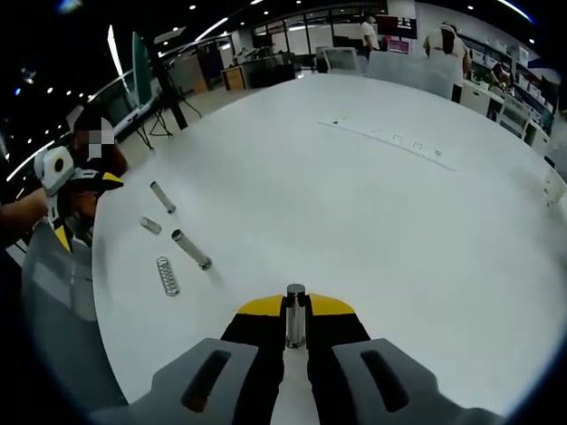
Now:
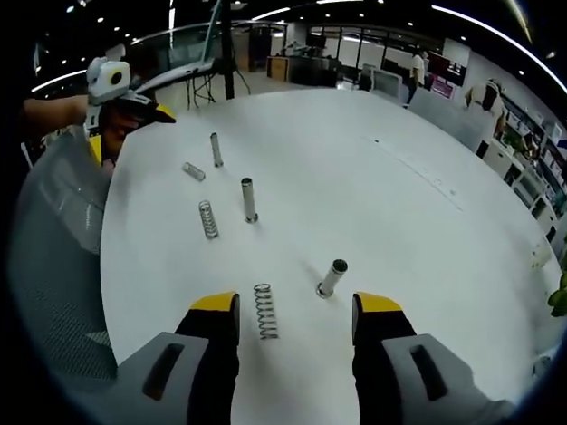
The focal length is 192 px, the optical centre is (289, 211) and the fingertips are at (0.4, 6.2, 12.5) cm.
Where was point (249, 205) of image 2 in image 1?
[195, 254]
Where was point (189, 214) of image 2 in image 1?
[153, 273]
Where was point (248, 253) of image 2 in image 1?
[208, 303]
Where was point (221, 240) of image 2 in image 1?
[182, 295]
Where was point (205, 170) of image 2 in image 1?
[159, 222]
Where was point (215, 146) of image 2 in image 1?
[160, 194]
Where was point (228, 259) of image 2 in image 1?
[190, 312]
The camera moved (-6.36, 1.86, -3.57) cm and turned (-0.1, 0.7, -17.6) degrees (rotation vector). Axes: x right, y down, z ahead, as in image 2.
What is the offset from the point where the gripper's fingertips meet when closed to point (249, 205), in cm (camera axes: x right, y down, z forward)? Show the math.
In image 1: (195, 254)
Lens distortion: too large to triangulate
Depth ≈ 20.8 cm
Right of the camera = (x − centre x) × depth ÷ focal length = (249 − 289) × 20.8 ÷ 192 = -4.3 cm
Down from the camera = (y − centre y) × depth ÷ focal length = (205 − 211) × 20.8 ÷ 192 = -0.7 cm
Offset = (right, down, depth) − fingertips = (-4.3, -0.7, 20.8) − (0.4, 6.2, 12.5) = (-4.7, -6.9, 8.3) cm
Between the fingers? no
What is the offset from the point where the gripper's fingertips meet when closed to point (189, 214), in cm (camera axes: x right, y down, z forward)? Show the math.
In image 1: (153, 273)
Lens distortion: too large to triangulate
Depth ≈ 22.9 cm
Right of the camera ≈ -13.1 cm
Down from the camera ≈ 0.3 cm
Offset = (right, down, depth) − fingertips = (-13.1, 0.3, 22.9) − (0.4, 6.2, 12.5) = (-13.5, -5.9, 10.4) cm
Between the fingers? no
